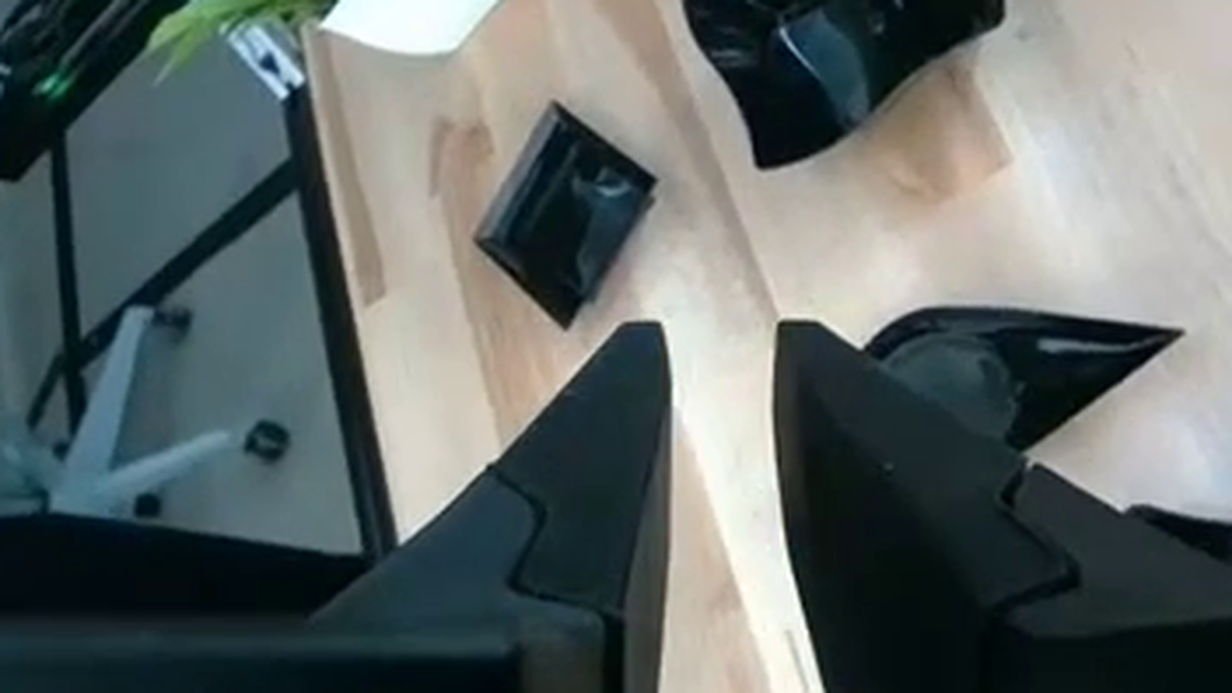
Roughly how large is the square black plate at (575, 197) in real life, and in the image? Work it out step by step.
Real size ≈ 6.1 cm
Edges: (518, 286), (607, 144)
Size in the image = sqrt((607 - 518)^2 + (286 - 144)^2) = 168 px
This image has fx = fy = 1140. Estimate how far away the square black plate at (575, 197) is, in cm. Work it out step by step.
Distance from the camera = focal length * real size / size in the image = 1140 * 6.1 / 168 = 41.4 cm
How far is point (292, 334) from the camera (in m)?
1.854
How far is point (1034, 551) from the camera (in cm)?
6.4
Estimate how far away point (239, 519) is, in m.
1.829
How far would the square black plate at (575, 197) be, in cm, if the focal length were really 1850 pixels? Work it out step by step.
Distance from the camera = focal length * real size / size in the image = 1850 * 6.1 / 168 = 67.2 cm
